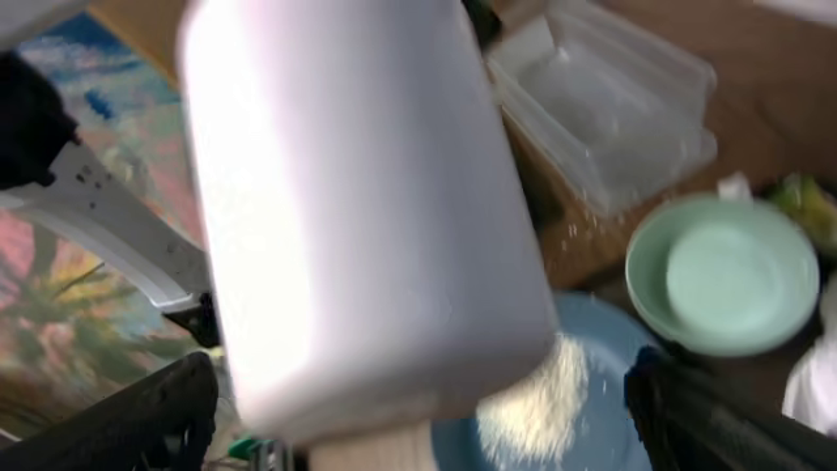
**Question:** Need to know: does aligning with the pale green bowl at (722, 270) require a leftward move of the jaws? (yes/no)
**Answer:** no

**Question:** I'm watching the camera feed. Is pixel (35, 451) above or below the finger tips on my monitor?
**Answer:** below

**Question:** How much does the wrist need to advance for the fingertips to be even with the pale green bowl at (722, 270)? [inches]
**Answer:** around 9.4 in

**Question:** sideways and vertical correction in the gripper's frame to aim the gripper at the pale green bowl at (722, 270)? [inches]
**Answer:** 10.1 in to the right, then 4.1 in down

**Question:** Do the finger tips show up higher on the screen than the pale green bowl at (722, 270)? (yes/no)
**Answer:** no

